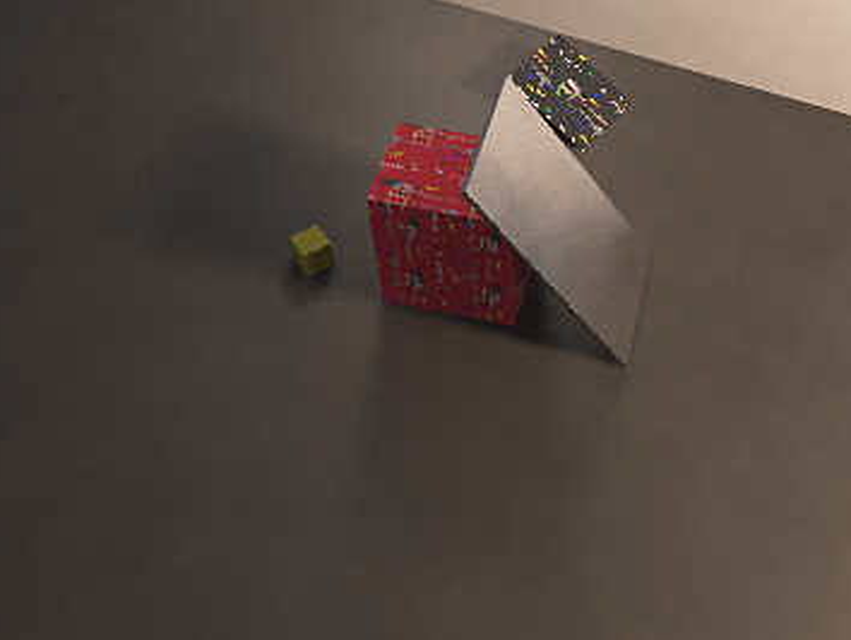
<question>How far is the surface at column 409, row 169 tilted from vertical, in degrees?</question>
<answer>90°</answer>
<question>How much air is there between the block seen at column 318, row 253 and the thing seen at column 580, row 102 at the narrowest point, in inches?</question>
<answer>7.4in</answer>
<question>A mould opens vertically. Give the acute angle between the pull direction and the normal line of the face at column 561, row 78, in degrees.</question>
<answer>23°</answer>
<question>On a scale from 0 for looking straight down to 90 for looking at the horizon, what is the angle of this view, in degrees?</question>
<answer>36°</answer>
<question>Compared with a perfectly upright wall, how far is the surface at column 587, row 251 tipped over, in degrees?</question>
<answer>36°</answer>
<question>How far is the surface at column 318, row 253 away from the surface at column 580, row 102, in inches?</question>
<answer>9.5in</answer>
